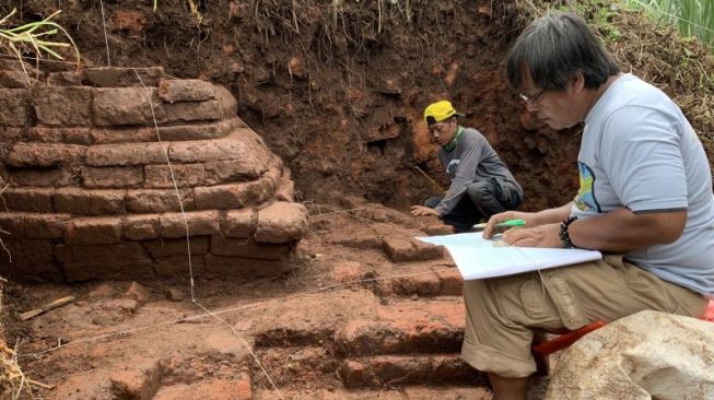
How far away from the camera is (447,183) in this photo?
235 inches

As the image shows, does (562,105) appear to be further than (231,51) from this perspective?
No

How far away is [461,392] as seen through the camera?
268cm

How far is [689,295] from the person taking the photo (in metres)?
2.05

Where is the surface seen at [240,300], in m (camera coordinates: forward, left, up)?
(3.19, 0.60, -0.51)

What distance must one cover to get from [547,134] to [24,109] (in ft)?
14.3

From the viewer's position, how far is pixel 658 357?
5.98ft

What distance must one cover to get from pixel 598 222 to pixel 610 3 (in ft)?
16.1

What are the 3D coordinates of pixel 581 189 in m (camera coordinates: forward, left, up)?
(2.23, -0.81, 0.04)

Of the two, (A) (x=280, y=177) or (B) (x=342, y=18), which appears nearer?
(A) (x=280, y=177)

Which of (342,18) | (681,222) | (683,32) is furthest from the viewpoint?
(683,32)

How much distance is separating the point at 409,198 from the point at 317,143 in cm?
119

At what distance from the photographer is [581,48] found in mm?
1990

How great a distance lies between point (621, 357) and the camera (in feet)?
6.08

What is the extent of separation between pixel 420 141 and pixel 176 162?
2982 mm

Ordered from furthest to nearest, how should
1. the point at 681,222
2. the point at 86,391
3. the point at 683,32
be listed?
the point at 683,32
the point at 86,391
the point at 681,222

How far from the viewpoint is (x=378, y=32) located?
514 centimetres

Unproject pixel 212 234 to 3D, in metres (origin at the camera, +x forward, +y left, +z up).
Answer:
(3.15, 0.73, -0.17)

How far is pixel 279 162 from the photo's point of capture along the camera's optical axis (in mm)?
4125

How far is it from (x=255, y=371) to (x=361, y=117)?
122 inches

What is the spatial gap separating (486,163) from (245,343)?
121 inches

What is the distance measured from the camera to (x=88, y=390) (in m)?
2.24

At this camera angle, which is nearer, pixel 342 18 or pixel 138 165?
pixel 138 165
